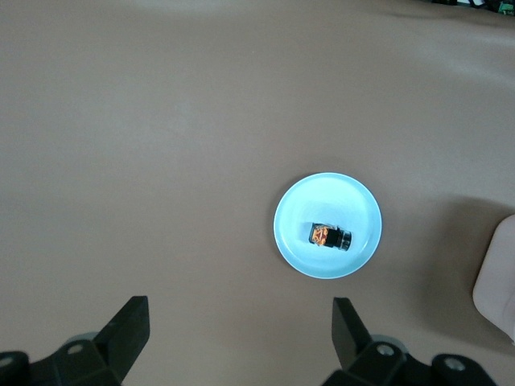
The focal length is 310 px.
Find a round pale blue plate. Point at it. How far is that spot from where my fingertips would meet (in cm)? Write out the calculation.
Where the fingertips would meet: pixel (240, 314), depth ≈ 16.4 cm
Round pale blue plate: pixel (331, 199), depth ≈ 54.7 cm
Forward = object depth - fingertip depth = 54.7 - 16.4 = 38.3 cm
Right of the fingertips ≈ 13.6 cm
Down from the fingertips ≈ -5.8 cm
Straight-line distance = √(forward² + right² + down²) = √(38.3² + 13.6² + (-5.8)²) = 41.1 cm
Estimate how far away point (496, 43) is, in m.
0.523
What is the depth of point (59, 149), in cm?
55.4
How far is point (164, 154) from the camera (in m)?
0.551
